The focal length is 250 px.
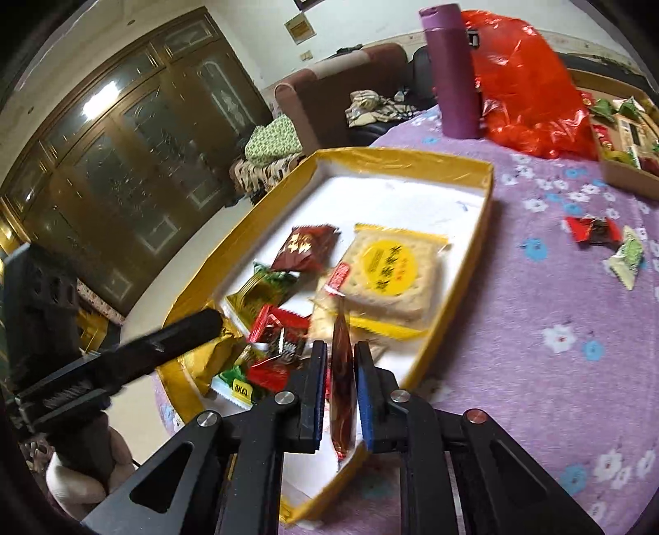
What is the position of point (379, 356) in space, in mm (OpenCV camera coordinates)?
(30, 49, 164)

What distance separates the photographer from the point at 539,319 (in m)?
0.133

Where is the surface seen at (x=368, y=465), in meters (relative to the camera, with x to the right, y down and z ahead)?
(0.020, 0.111, 0.124)

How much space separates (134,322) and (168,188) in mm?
1519

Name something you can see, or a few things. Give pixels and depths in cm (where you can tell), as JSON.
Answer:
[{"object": "yellow cracker pack", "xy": [391, 272], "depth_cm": 16.7}, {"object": "maroon packet", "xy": [305, 247], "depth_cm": 21.2}, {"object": "purple bottle", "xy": [453, 70]}, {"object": "red plastic bag", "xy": [531, 91]}, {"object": "yellow-edged tray", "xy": [486, 181]}, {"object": "dark red-brown snack packet", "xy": [342, 383], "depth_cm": 10.6}]

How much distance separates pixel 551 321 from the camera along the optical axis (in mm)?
127

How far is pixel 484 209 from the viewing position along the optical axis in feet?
0.532

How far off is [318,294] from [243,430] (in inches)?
5.30

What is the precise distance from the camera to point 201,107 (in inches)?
80.93

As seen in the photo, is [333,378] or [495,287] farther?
[495,287]

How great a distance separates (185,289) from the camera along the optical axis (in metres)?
0.232

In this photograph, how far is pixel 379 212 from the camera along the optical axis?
252mm

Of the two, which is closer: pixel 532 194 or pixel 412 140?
pixel 532 194

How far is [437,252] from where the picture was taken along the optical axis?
177mm

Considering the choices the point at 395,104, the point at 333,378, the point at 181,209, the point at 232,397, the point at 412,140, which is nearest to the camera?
the point at 333,378

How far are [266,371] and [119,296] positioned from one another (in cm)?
323.5

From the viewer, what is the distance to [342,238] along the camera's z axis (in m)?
0.249

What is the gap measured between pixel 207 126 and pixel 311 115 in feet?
6.695
